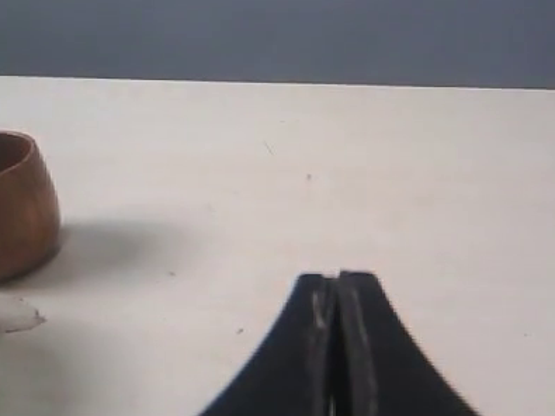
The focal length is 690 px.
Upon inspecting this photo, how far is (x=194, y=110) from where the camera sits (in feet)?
2.138

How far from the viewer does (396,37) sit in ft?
2.891

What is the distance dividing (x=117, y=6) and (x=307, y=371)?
893 millimetres

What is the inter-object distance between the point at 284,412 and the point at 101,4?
0.909 meters

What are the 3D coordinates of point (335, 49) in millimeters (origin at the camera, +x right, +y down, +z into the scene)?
(76, -209, 901)

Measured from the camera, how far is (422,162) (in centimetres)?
54.9

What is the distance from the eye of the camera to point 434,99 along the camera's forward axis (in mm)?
642

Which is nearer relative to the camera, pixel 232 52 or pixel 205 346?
pixel 205 346

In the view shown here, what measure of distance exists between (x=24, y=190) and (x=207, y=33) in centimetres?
53.0

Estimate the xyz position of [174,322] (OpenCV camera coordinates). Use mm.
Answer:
(-58, 65, 418)

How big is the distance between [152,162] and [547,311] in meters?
0.327

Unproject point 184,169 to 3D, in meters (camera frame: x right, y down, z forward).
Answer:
(-0.074, -0.031, 0.562)

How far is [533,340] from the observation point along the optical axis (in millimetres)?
383

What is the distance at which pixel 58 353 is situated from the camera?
0.405m

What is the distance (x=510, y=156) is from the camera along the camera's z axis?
0.546m

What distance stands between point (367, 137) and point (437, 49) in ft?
1.166

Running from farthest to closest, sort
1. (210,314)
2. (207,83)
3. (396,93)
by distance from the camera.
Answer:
(207,83) → (396,93) → (210,314)

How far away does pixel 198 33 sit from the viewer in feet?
2.988

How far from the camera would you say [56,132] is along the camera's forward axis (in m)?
0.629

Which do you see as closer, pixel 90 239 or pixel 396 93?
pixel 90 239

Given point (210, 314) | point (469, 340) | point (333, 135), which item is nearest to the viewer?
point (469, 340)

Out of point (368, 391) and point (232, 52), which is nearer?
point (368, 391)

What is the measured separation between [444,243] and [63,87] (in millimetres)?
436
